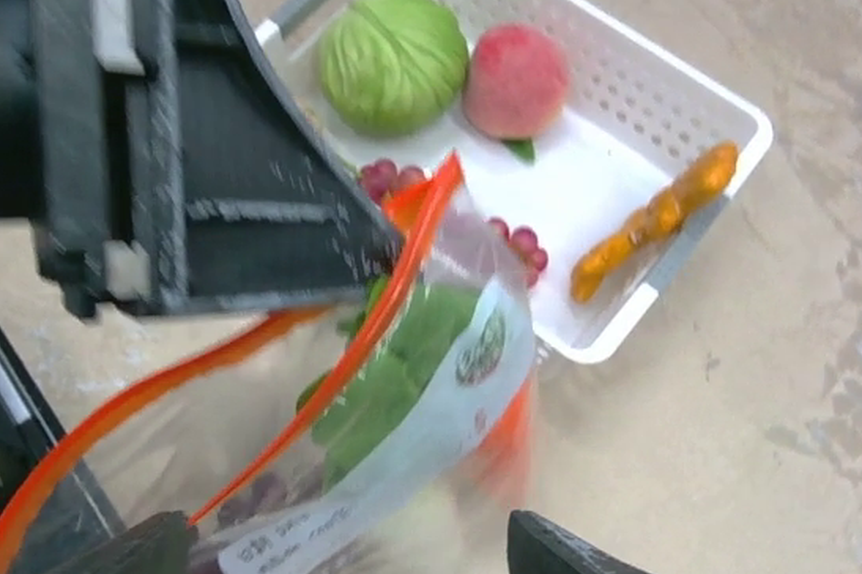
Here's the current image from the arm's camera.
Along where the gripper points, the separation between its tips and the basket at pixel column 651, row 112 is 14.7 inches.
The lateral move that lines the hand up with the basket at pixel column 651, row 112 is 8.3 inches to the right.
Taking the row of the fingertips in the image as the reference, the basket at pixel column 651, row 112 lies above it.
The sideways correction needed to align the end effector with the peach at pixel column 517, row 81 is 4.5 inches to the right.
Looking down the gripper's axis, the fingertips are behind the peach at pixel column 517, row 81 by 14.6 inches.
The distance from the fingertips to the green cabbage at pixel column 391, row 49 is 14.6 inches.
